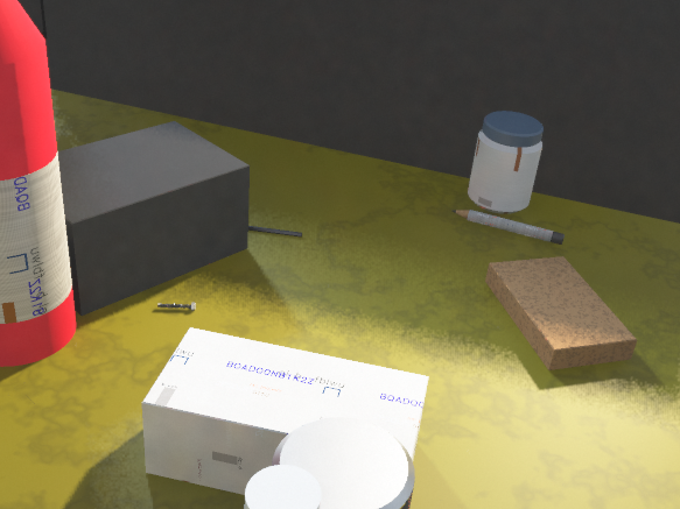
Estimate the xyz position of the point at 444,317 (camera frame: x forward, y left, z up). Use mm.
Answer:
(724, -92, -55)

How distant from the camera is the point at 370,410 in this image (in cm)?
52.7

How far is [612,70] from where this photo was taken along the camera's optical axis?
3.368 feet

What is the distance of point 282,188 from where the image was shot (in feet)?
2.95

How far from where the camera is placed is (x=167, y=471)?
54.6 cm

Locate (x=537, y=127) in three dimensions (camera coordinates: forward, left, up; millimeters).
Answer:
(856, -205, 132)

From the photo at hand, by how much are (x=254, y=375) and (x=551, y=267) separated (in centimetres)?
34.1

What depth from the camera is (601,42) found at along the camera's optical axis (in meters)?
1.01

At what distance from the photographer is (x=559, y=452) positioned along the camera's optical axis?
1.957ft

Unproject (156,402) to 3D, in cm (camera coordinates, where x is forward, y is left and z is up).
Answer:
(51.9, 11.3, -9.2)

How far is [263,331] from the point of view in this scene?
27.07 inches

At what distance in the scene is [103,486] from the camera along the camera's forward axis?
1.773 ft

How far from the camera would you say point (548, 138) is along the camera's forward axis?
1.09 meters

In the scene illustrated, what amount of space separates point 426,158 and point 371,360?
55.2 cm

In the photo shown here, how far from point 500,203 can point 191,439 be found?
472mm
